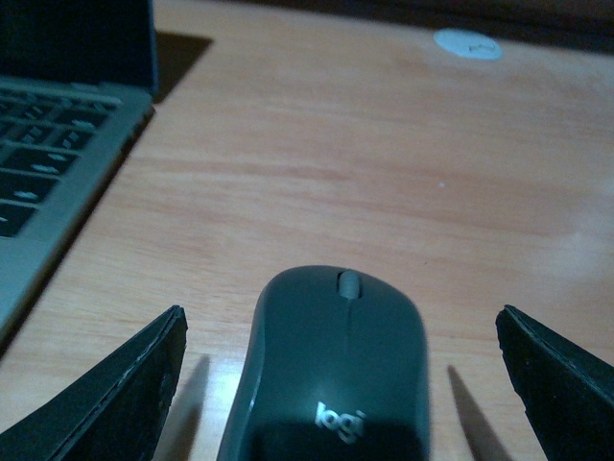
Given 700 mm, is the spot at pixel <358, 23> nearer the camera than that? Yes or no? -> yes
how far away is the spot at pixel <226, 68> from the camera in this shot
In mm, please. -> 301
Point to the mouse. -> <332, 375>
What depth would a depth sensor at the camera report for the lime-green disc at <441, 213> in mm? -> not in frame
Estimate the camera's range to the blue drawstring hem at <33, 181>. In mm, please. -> no blue drawstring hem in view
